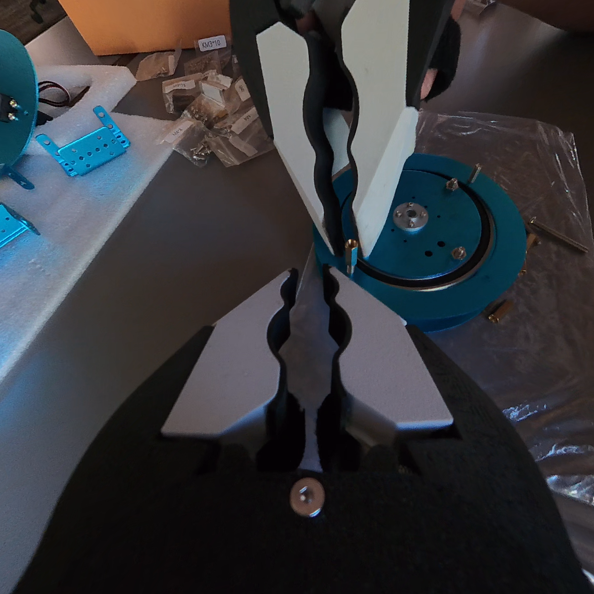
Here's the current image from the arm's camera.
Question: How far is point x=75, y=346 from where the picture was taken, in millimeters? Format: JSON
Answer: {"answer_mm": 190}

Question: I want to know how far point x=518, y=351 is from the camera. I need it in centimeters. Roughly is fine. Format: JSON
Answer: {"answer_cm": 15}

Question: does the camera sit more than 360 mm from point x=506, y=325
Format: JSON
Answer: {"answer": false}

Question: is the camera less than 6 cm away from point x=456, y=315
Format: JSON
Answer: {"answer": false}

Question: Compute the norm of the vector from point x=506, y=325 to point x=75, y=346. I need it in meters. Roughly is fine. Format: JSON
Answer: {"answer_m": 0.26}

